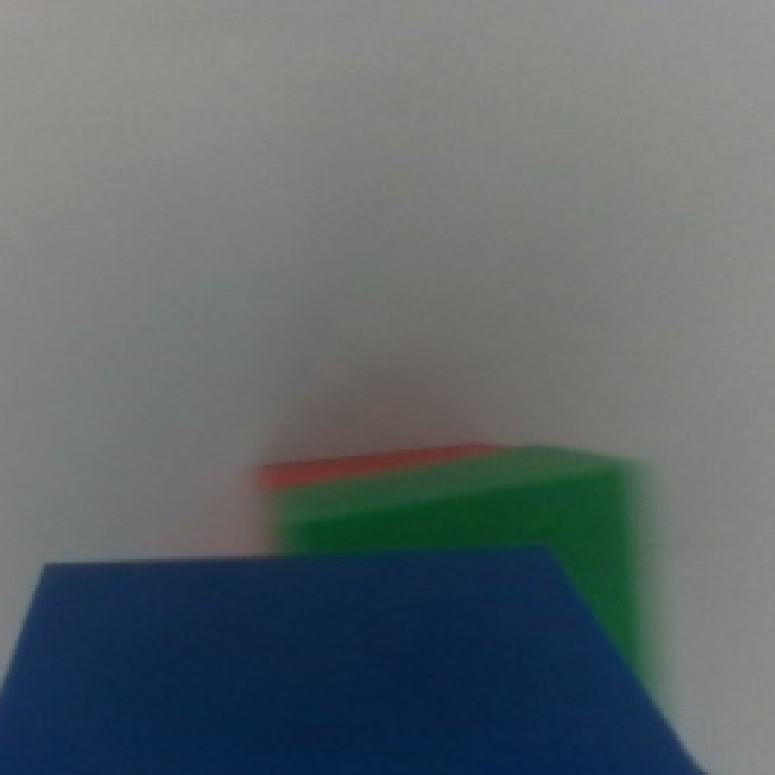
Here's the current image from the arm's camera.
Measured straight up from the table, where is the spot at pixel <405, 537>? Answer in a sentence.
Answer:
Its height is 9.3 centimeters.
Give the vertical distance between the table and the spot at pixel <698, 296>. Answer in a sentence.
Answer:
Its height is 0.0 centimeters.
